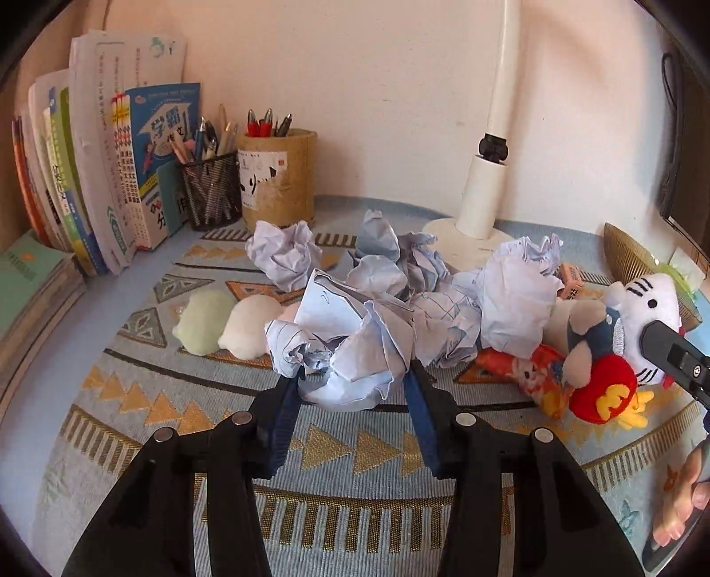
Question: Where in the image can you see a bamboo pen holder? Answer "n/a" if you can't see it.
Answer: (278, 178)

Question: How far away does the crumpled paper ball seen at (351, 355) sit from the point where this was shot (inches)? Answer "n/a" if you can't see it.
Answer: 3.6 inches

